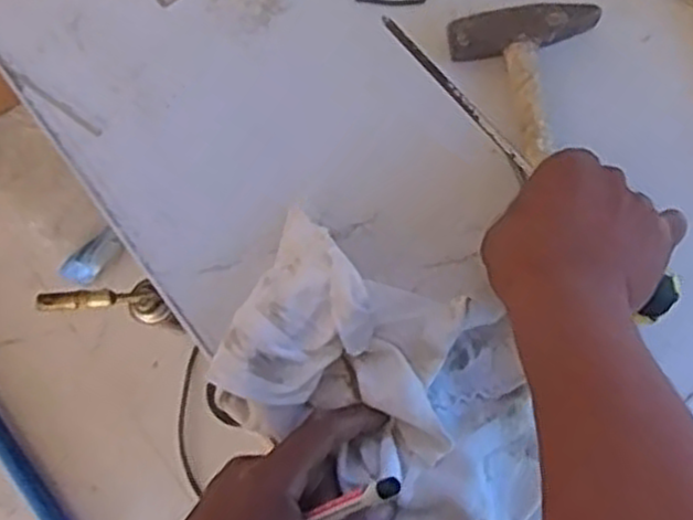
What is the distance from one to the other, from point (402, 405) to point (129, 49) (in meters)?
0.292

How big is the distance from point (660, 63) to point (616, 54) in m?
0.030

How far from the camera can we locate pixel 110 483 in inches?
51.57

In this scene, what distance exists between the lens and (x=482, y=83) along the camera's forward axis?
535 millimetres

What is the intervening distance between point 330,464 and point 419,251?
139 millimetres

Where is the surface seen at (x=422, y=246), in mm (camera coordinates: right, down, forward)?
(50, -9, 525)

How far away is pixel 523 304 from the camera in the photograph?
0.396 meters

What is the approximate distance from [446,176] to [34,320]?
101.5cm

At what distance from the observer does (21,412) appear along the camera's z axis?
53.61 inches

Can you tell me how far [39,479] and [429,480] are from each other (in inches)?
40.71

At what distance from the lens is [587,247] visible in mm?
397

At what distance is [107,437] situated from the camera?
1324mm

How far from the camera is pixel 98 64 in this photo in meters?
0.560

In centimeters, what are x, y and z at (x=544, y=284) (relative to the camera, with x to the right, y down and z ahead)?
(9.6, 1.1, 39.1)

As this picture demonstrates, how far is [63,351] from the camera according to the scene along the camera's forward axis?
1372mm

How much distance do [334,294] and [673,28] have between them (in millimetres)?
288

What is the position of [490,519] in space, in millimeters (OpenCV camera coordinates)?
(81, 140, 456)

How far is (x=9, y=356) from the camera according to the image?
1364 millimetres
